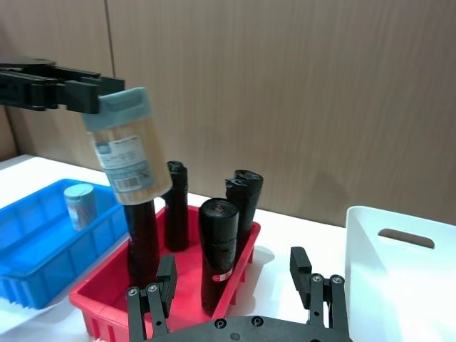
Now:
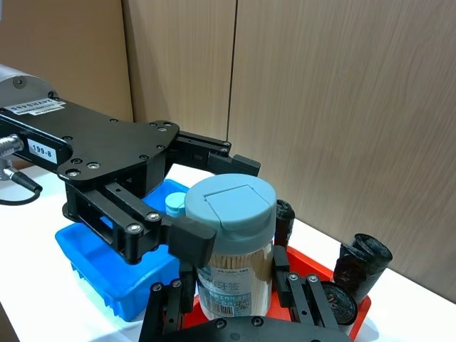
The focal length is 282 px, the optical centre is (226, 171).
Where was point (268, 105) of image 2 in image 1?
[153, 96]
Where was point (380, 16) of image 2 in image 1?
[224, 10]
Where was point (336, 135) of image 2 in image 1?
[214, 111]
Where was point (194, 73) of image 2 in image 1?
hidden
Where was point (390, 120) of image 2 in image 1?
[250, 90]
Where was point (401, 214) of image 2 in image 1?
[274, 164]
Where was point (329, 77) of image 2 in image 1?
[198, 62]
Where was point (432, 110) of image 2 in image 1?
[275, 77]
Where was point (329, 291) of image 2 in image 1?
[216, 203]
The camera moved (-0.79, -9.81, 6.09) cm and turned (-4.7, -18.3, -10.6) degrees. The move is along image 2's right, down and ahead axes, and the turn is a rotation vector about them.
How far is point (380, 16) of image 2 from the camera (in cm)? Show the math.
Same point in image 1: (224, 10)
Lens distortion: small
Corrected for the turn = (224, 10) rotated by (4.7, 18.3, 10.6) degrees = (356, -24)
Shift in y = -24 - 16 = -40 px
Pixels from centre = -24 - 171 = -195 px
Depth = (focal length × move down - pixels from centre × move ahead) / shift = (282 × (-9.81) - (-195) × 6.09) / (-40) = (-2766.42 - (-1187.55)) / (-40) = -1578.87 / (-40) = 39.5 cm
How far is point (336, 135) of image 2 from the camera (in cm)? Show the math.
Same point in image 1: (214, 111)
Lens distortion: small
Corrected for the turn = (214, 111) rotated by (4.7, 18.3, 10.6) degrees = (321, 90)
Shift in y = 90 - 135 = -45 px
Pixels from centre = 90 - 171 = -81 px
Depth = (focal length × move down - pixels from centre × move ahead) / shift = (282 × (-9.81) - (-81) × 6.09) / (-45) = (-2766.42 - (-493.29)) / (-45) = -2273.13 / (-45) = 50.5 cm
